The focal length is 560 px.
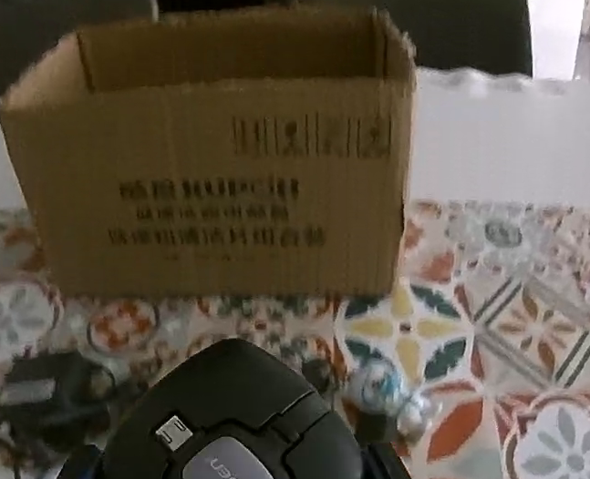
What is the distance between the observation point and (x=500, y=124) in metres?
0.570

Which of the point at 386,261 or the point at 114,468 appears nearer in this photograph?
the point at 114,468

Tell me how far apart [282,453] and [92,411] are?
0.668 feet

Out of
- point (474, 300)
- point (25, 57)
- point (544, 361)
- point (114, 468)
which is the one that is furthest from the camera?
point (25, 57)

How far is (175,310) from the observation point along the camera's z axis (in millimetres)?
364

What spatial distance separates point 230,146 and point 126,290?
13.2cm

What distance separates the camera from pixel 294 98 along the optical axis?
0.269 metres

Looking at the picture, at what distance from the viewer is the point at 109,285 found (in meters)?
0.352

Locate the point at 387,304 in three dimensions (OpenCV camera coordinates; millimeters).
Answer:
(61, 42, 364)

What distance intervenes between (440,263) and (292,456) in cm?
31.7

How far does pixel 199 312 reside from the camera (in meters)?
0.362

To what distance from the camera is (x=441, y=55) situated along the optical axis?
0.816 m

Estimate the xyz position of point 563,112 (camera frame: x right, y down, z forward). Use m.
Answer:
(0.319, -0.157, 0.603)

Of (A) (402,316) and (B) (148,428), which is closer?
(B) (148,428)

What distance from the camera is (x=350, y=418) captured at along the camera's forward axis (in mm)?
296

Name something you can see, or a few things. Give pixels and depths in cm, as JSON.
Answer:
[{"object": "open cardboard box", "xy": [222, 176], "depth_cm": 29.8}, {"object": "patterned mat", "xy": [586, 376], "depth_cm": 31.2}]

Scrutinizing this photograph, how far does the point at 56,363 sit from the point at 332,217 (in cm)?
17.6

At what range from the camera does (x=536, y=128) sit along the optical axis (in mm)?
567
